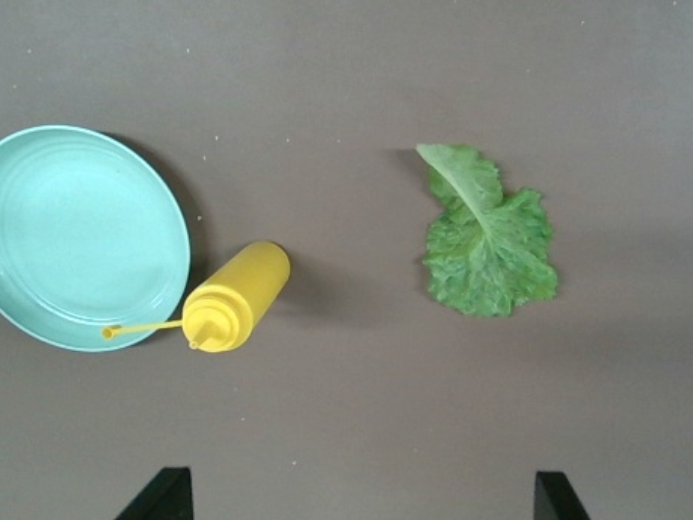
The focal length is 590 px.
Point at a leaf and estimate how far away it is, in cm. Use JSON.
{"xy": [485, 257], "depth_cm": 50.4}
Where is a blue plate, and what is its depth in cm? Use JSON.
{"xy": [73, 230], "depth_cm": 51.5}
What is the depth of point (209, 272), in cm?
52.7
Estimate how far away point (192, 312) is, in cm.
37.9
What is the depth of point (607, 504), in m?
0.583
